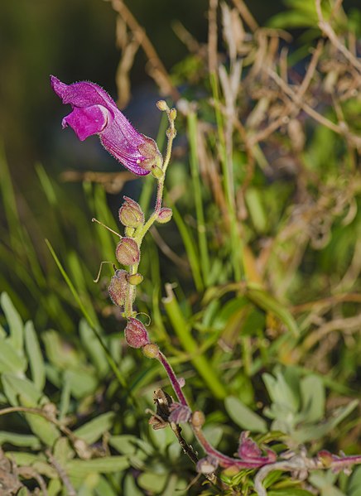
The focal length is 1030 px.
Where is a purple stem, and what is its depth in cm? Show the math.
Position in the image: (199, 431)
Opposite edges: (157, 356), (238, 468)
Span in the image = √((238 - 157)² + (468 - 356)²) = 138 px
True span ≈ 3.9 cm
Depth = focal length · true span / span in the image = 1030 · 3.9 / 138 = 29.1 cm
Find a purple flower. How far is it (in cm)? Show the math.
Position in the image: (107, 125)
Opposite edges: (50, 76), (154, 167)
Span in the image = √((154 - 50)² + (167 - 76)²) = 138 px
True span ≈ 4.1 cm
Depth = focal length · true span / span in the image = 1030 · 4.1 / 138 = 30.6 cm
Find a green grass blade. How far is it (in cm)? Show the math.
Position in the image: (199, 198)
Opposite edges: (190, 112), (207, 284)
Span in the image = √((207 - 190)² + (284 - 112)²) = 173 px
True span ≈ 6.7 cm
Depth = focal length · true span / span in the image = 1030 · 6.7 / 173 = 39.9 cm
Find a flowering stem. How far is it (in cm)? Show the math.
Position in the image: (156, 213)
Opposite edges: (126, 315), (175, 112)
Span in the image = √((175 - 126)² + (315 - 112)²) = 209 px
True span ≈ 6.0 cm
Depth = focal length · true span / span in the image = 1030 · 6.0 / 209 = 29.6 cm
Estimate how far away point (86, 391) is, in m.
0.390
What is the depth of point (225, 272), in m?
0.417
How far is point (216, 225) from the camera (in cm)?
44.1
